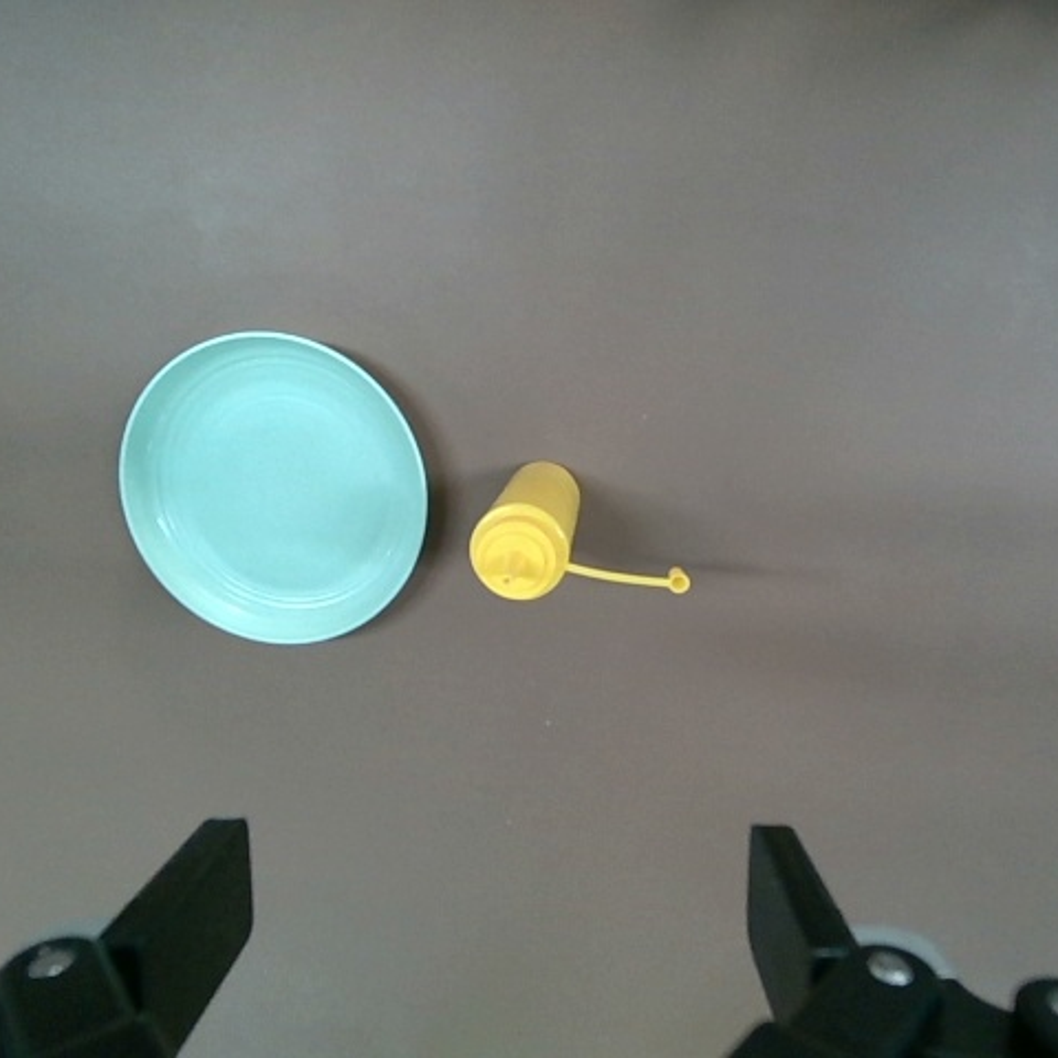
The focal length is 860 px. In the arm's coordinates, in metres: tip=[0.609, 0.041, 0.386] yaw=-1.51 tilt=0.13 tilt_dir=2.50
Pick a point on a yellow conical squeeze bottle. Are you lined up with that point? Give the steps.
Yellow conical squeeze bottle: at (521, 545)
Spot straight below the gripper: (591, 495)
Error right in the image ≈ -0.027 m
Error up in the image ≈ 0.003 m
Image right, in the arm's axes = (cos(yaw), sin(yaw)) = (cos(-1.51), sin(-1.51)) = (0.061, -0.998)
Image up, in the arm's axes = (-sin(yaw), cos(yaw)) = (0.998, 0.061)
Move = error right * image right + error up * image up = -0.027 * (0.061, -0.998) + 0.003 * (0.998, 0.061) = (0.001, 0.027) m
Target = tip + move = (0.609, 0.041) + (0.001, 0.027) = (0.610, 0.068) m
Length of the move = sqrt(0.001^2 + 0.027^2) = 0.027 m
Lined up (within 0.02 m)? 0.027 >= 0.02, so no
